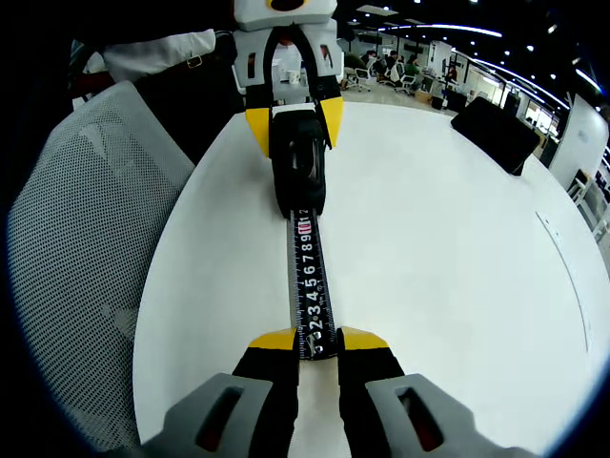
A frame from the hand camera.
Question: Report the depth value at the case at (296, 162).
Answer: 15.0 centimetres

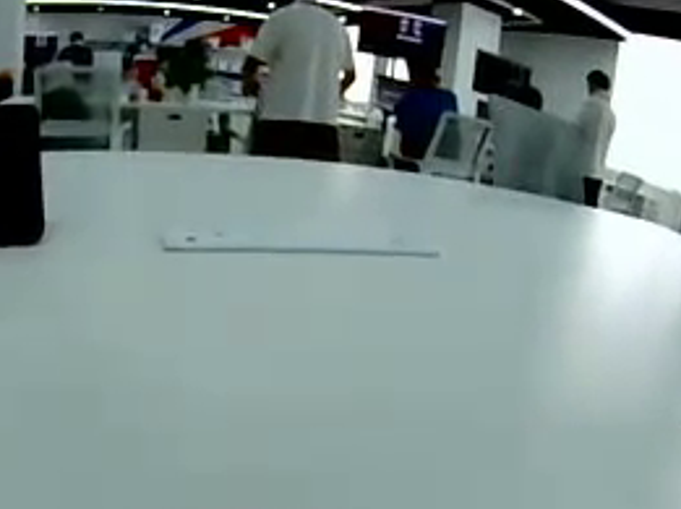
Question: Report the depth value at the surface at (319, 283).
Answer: 42.7 centimetres

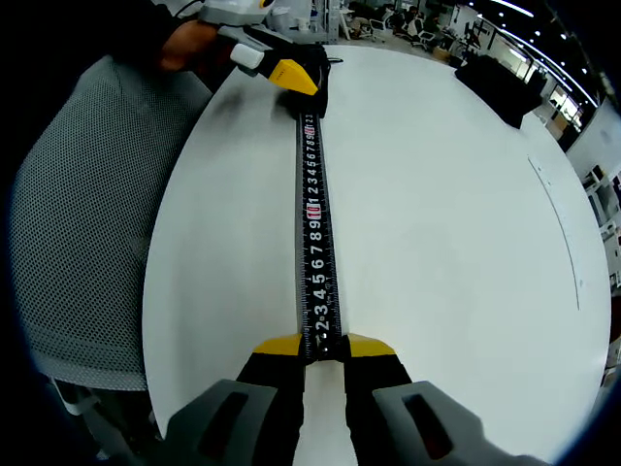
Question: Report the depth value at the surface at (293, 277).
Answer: 14.0 centimetres

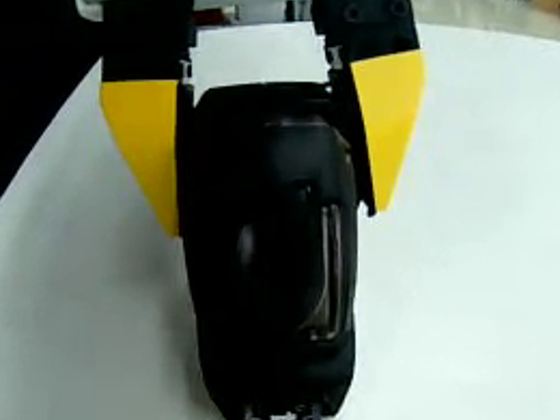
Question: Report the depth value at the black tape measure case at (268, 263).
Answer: 10.6 centimetres

